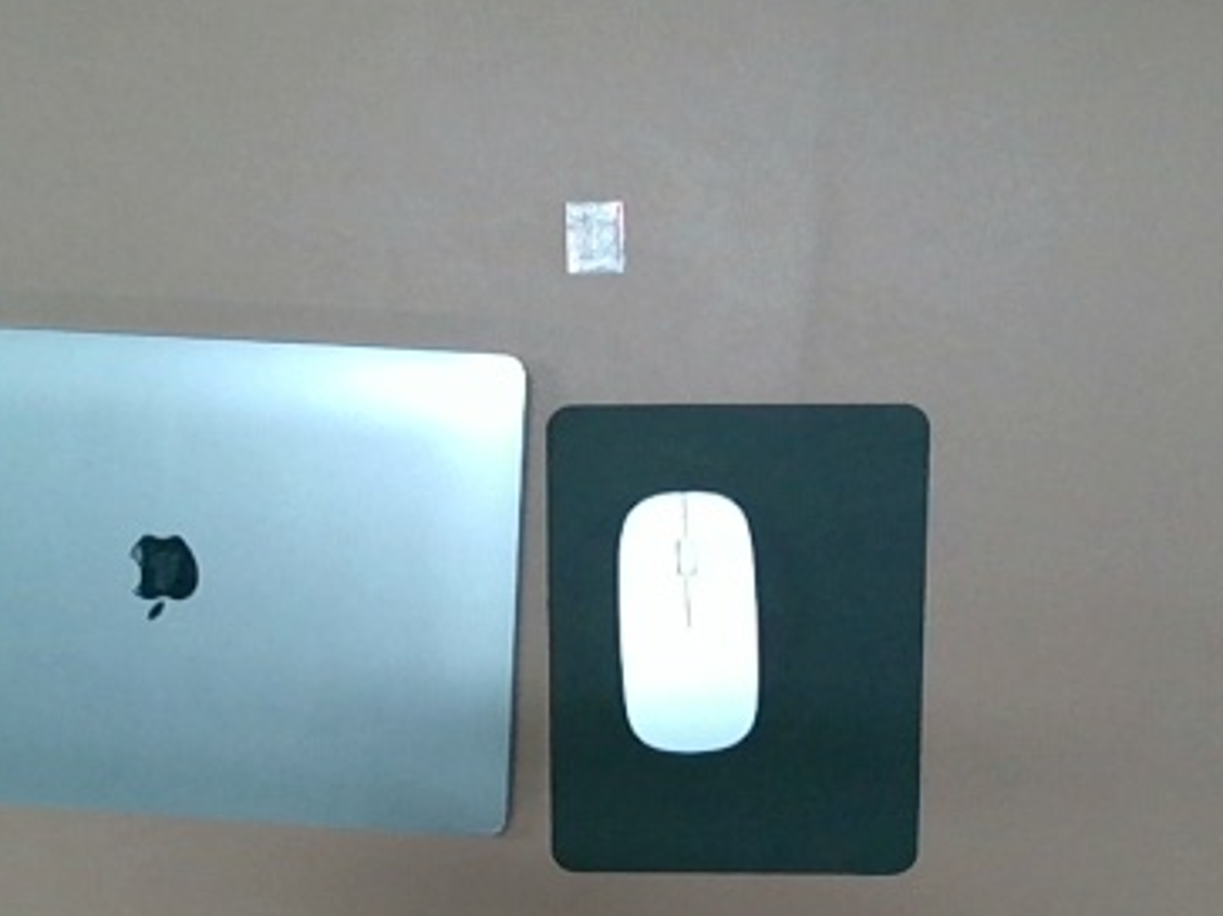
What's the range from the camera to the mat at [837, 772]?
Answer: 577 millimetres
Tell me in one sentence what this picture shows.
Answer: It shows a closed laptop, a white mouse on a dark pad and a small silvery square on a brownish surface.
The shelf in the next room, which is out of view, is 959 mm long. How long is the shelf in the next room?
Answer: The shelf in the next room is 959 mm long.
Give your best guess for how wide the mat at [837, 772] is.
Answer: 161 millimetres
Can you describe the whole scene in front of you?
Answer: I see a brownish surface with a closed silver laptop on the left, partly cut off by the edge of the view. To its right is a dark mouse pad with a white mouse on it, and a small shiny, silvery square lies by itself above them.
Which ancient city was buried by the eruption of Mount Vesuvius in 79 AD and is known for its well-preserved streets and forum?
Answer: The city was Pompeii.
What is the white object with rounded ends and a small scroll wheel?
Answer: It is a computer mouse.
